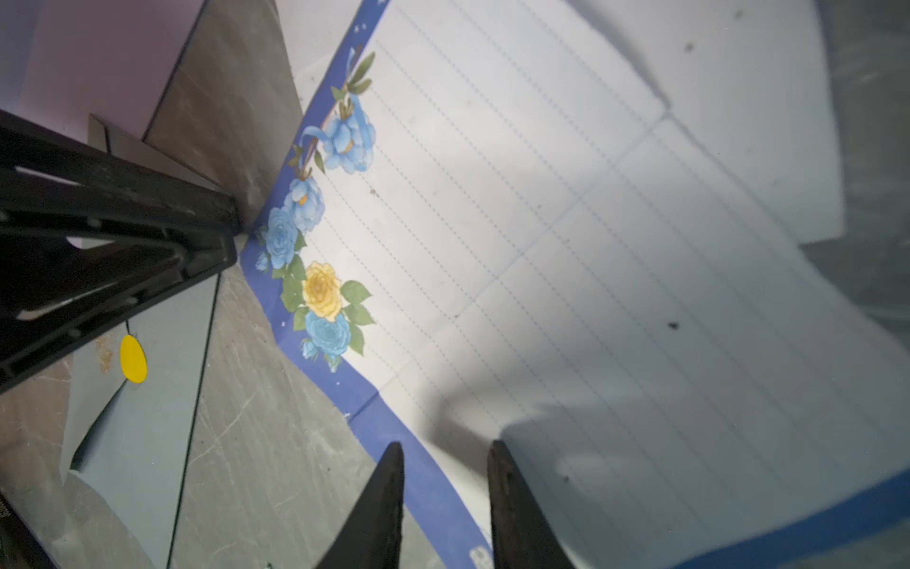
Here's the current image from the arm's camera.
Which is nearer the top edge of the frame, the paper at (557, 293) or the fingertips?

The paper at (557, 293) is closer to the top edge than the fingertips.

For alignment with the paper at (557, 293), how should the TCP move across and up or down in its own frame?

It's 0.029 m to the right and 0.046 m up in the gripper's frame.

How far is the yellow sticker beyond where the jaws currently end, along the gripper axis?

That'd be 0.072 m.

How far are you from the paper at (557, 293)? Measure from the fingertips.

Around 0.056 m to the paper at (557, 293).

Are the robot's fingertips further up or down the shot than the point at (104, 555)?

In the shot, the robot's fingertips appear further up.

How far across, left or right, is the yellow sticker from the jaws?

Maybe 0.172 m to the left.

